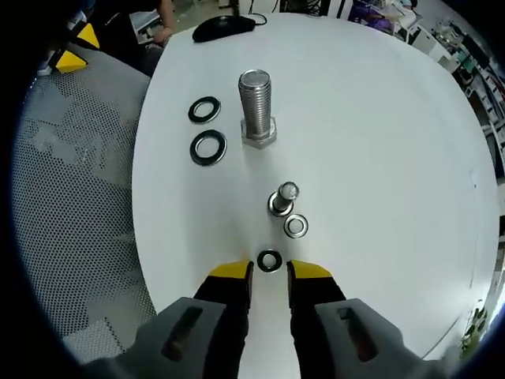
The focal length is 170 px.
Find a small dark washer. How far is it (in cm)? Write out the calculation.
Pixel: (269, 260)
Opposite edges: (257, 260), (282, 260)
Span in pixels = 282 - 257 = 25 px
Real span ~ 1.9 cm
Distance from the camera = focal length * real span / span in pixels = 170 * 1.9 / 25 = 12.9 cm
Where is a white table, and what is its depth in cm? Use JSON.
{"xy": [379, 118], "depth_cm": 14.6}
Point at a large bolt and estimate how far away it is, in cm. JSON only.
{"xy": [256, 106], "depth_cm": 9.4}
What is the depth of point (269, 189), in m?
0.133
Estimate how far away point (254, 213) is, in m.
0.130
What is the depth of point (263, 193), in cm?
13.2
